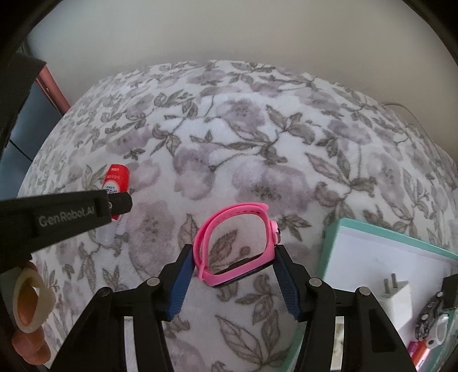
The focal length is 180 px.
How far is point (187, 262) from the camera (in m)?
0.094
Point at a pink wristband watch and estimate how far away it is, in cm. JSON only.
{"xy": [247, 266], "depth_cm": 10.5}
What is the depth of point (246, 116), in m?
0.213
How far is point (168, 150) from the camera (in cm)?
20.2
